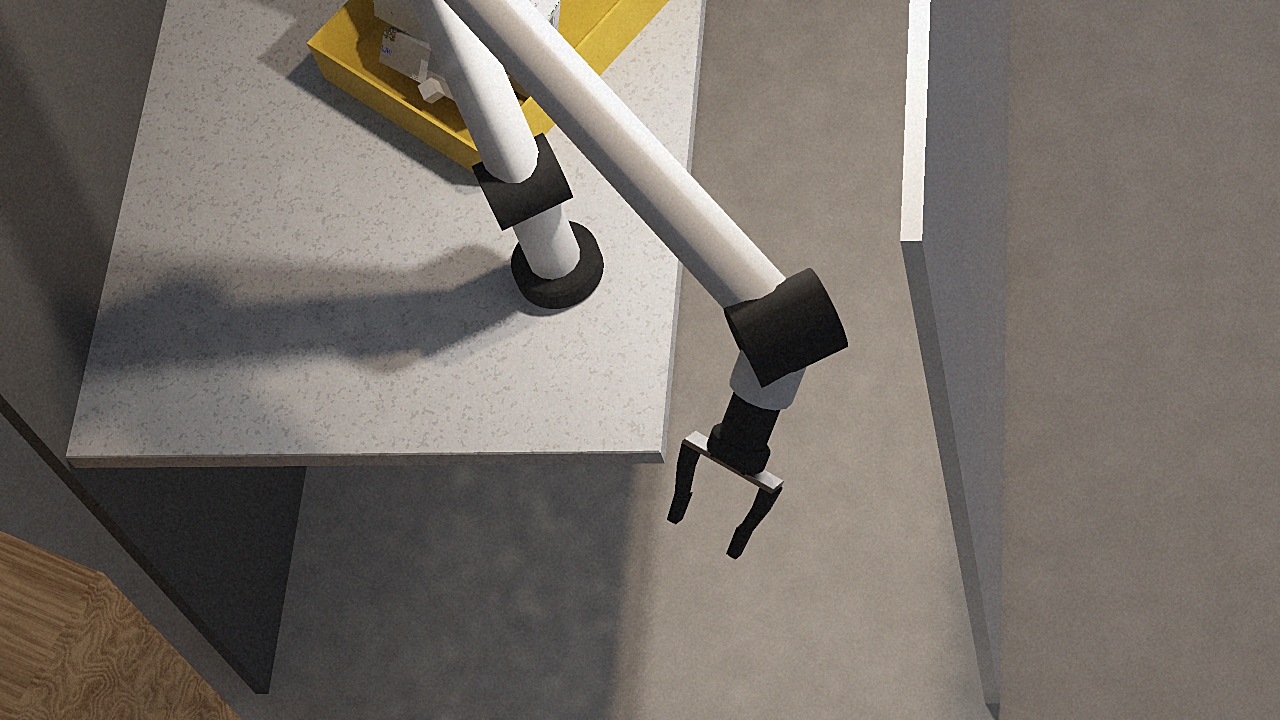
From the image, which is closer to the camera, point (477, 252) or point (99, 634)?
point (99, 634)

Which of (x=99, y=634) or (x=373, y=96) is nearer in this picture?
(x=99, y=634)

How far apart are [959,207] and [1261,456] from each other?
2.934 ft

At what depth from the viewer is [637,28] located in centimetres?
294.6

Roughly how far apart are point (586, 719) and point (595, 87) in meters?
1.326

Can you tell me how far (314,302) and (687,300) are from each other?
2.980 feet

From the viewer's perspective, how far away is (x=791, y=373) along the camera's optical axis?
2163mm

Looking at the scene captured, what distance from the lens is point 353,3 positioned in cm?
297.6

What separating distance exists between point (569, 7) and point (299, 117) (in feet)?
1.199

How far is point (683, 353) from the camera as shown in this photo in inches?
141.34

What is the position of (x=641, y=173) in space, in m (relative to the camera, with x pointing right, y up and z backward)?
(0.001, 0.172, -2.207)

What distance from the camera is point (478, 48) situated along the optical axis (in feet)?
8.112

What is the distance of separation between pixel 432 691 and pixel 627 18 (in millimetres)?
1050

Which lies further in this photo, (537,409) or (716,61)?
(716,61)

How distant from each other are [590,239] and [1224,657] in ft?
3.562

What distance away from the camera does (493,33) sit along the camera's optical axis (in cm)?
228.2

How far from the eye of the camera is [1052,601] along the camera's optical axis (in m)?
3.287

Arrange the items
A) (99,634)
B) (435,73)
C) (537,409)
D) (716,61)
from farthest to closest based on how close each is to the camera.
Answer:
(716,61), (435,73), (537,409), (99,634)

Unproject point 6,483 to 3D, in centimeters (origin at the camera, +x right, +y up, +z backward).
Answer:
(-98.4, -19.2, -370.9)

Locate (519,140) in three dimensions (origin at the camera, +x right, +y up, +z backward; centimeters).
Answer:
(-13.0, 23.6, -256.7)

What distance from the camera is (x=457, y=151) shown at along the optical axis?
113.20 inches

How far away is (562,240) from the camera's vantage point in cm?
270.9

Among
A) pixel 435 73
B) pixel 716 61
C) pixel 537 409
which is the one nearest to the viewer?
pixel 537 409
